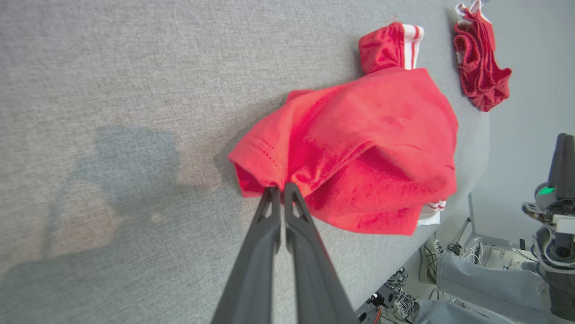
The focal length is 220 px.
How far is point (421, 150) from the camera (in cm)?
13.6
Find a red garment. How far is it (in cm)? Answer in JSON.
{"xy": [356, 140], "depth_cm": 12.0}
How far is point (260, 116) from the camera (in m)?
0.165
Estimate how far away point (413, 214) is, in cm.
14.4
